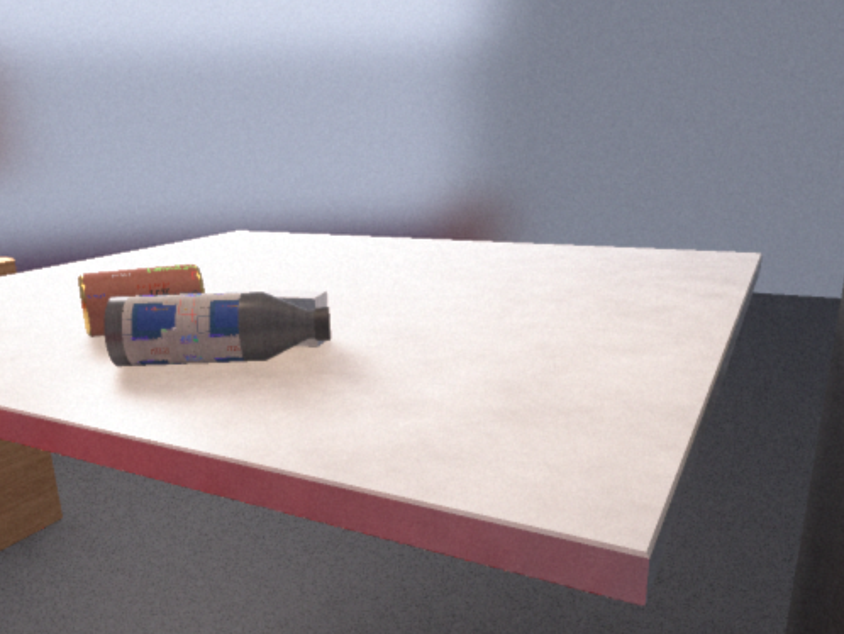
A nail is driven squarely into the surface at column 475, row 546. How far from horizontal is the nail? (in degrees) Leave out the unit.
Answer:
0
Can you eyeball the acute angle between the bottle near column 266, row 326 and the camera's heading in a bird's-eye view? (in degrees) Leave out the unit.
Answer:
85
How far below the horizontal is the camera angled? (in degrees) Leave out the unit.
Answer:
14
